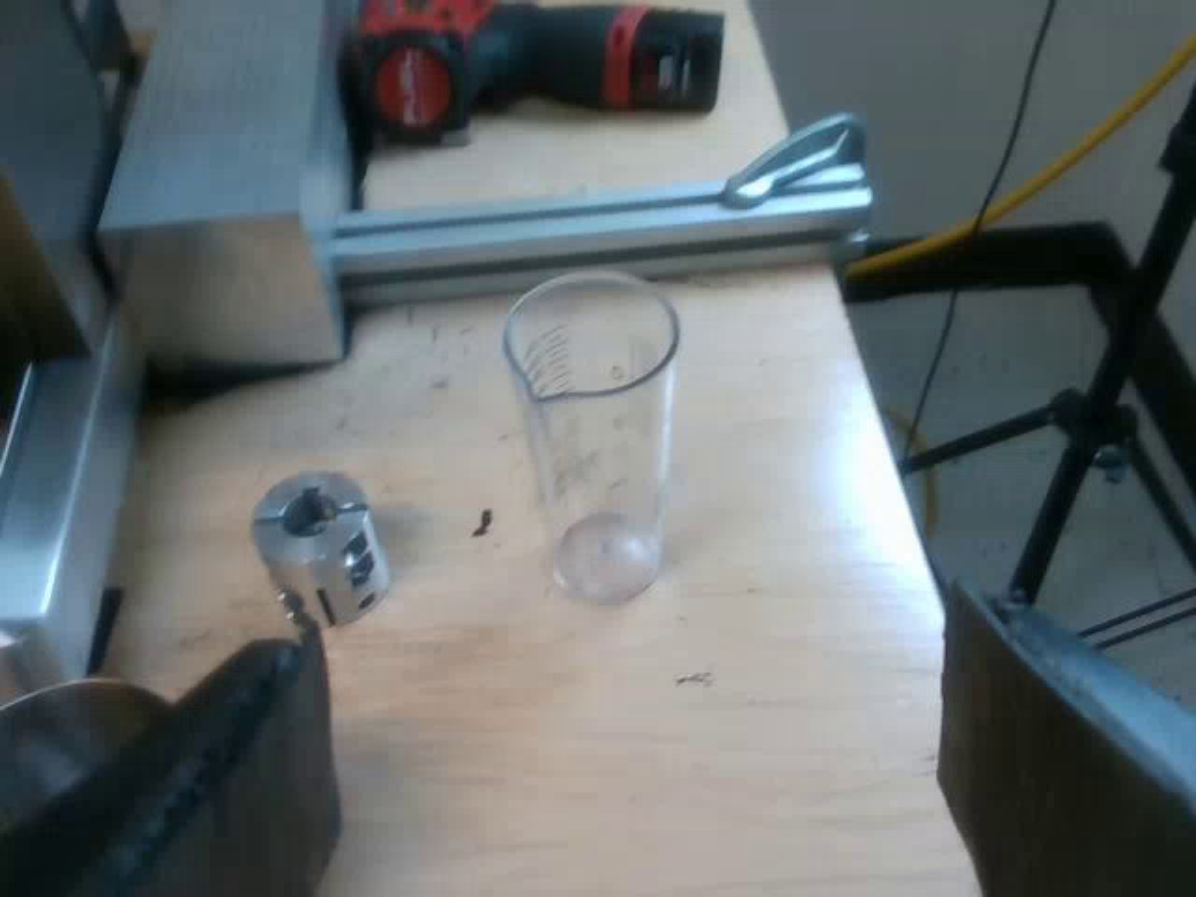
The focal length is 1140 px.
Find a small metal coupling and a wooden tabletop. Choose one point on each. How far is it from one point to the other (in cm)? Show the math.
Small metal coupling: at (322, 546), depth ≈ 39.4 cm
Wooden tabletop: at (748, 748), depth ≈ 38.2 cm
Offset across the image ≈ 16.0 cm
Depth offset = 39.4 - 38.2 = 1.2 cm
Straight-line distance = √(offset across the image² + depth offset²) = √(16.0² + 1.2²) = 16.0 cm
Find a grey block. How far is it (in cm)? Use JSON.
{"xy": [225, 178], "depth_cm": 46.1}
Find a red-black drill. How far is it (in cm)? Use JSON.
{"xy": [533, 53], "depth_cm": 61.9}
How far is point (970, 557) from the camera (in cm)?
136.5
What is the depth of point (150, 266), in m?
0.46
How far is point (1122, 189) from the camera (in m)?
1.55
